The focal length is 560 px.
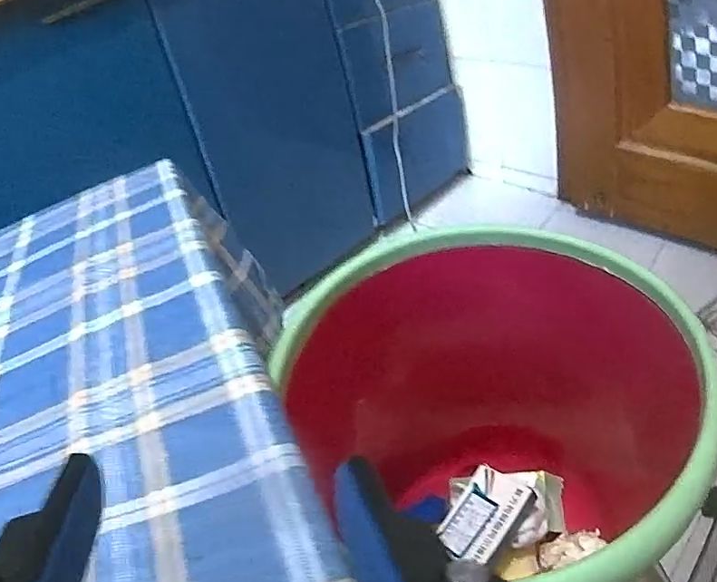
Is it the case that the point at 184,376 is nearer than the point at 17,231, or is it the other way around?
the point at 184,376

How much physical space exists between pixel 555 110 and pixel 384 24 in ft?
1.446

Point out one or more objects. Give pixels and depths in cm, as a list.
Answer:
- printed carton [485,518]: 37.3 cm

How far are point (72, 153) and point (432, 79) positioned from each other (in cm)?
91.2

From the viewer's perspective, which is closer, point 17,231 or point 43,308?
point 43,308

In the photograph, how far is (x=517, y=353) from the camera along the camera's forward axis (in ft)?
1.298

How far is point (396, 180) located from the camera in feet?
4.343

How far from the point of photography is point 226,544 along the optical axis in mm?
186

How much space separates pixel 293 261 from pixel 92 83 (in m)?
0.566

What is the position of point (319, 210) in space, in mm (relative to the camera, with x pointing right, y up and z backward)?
(-80, 170, -1178)

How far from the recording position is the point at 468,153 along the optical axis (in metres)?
1.515

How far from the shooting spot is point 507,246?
14.00 inches

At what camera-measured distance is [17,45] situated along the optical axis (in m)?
0.625

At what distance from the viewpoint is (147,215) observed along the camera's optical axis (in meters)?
0.430

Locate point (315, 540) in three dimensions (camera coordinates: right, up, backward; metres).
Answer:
(-0.012, -0.088, -0.183)

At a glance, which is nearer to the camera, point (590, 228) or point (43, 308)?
point (43, 308)

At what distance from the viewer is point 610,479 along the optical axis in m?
0.386
